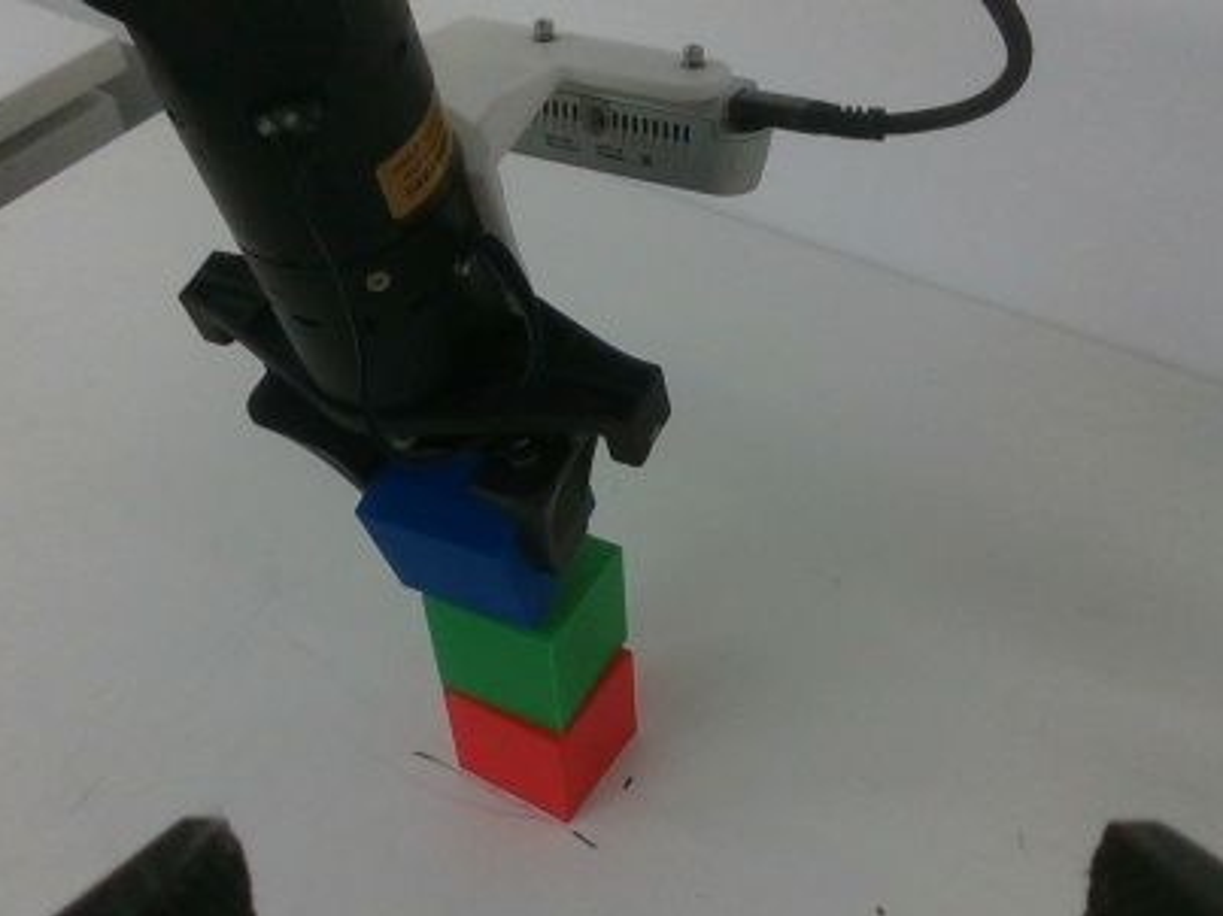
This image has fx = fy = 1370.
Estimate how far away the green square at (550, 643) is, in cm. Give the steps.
Physical size: about 7.0 cm
Edge pixels: (443, 684), (625, 616)
Apparent size = sqrt((625 - 443)^2 + (684 - 616)^2) = 194 px
Depth = focal length * physical size / apparent size = 1370 * 7.0 / 194 = 49.4 cm
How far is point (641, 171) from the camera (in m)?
0.371
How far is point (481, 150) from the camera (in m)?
0.317
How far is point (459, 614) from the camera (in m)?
0.452
